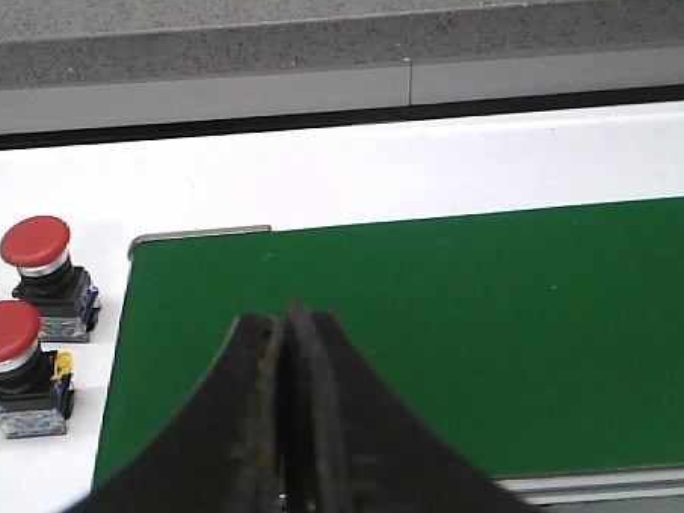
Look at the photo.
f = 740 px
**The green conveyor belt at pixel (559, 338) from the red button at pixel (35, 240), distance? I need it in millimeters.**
273 millimeters

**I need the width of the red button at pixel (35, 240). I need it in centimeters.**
3.6 centimeters

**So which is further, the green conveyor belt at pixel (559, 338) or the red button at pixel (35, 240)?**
The red button

